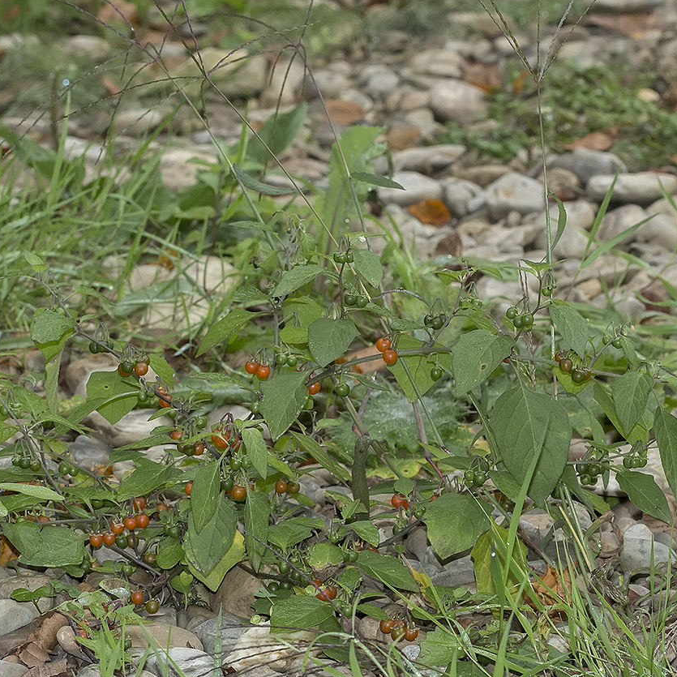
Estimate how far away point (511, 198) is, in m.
2.648
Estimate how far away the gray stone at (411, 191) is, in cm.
269.2
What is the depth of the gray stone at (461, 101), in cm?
322.2
